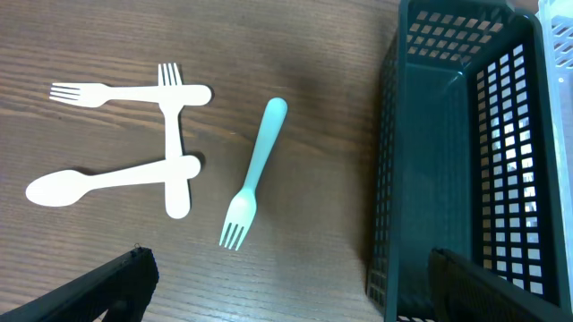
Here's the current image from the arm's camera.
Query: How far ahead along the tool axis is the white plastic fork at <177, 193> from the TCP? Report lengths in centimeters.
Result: around 16.6 cm
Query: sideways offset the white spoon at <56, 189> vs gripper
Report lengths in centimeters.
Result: left by 21.7 cm
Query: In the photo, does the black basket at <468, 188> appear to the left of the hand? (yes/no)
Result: no
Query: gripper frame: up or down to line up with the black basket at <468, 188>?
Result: down
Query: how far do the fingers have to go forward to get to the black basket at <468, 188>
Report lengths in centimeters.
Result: around 18.7 cm
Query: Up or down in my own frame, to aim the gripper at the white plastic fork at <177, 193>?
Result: down
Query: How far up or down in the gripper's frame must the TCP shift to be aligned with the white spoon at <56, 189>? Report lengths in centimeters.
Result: down by 7.0 cm
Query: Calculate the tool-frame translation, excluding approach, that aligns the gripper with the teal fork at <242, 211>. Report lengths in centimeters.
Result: left by 4.4 cm, down by 9.4 cm
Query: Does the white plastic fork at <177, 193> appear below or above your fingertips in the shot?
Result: above
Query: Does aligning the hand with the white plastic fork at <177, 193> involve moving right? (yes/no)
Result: no
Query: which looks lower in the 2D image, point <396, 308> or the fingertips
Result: point <396, 308>
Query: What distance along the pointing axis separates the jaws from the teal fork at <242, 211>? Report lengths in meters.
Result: around 0.159 m
